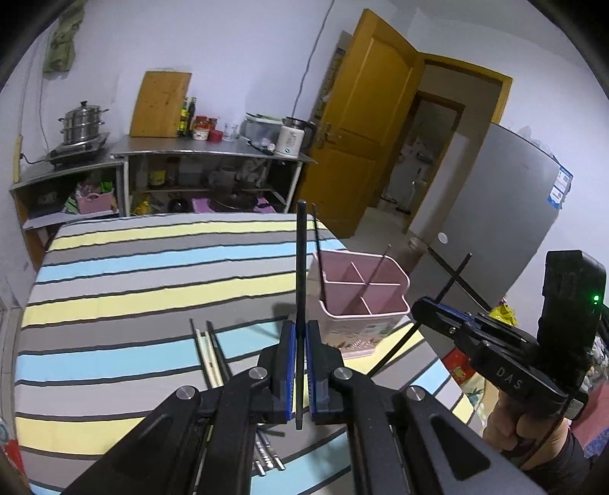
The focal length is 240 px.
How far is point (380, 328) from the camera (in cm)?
32.5
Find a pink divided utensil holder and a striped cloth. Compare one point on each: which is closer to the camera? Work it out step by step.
Pink divided utensil holder: at (377, 305), depth ≈ 36.1 cm
Striped cloth: at (115, 332), depth ≈ 25.3 cm
Comparison: 25.3 < 36.1
Closer: striped cloth
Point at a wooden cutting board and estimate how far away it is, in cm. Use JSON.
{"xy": [163, 90], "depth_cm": 90.5}
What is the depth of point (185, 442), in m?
0.044
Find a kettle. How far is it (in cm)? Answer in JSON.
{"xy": [290, 139], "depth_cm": 119.6}
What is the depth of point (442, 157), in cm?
234.9
